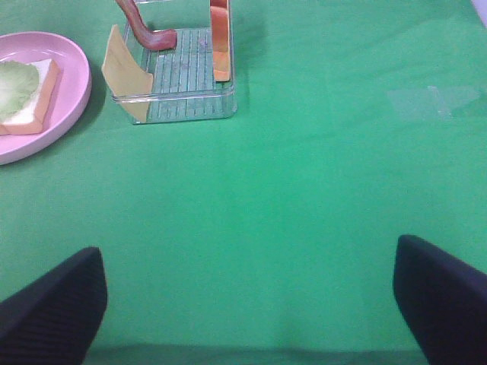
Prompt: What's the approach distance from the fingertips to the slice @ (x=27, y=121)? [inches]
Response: 12.4

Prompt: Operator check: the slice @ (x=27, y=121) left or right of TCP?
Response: left

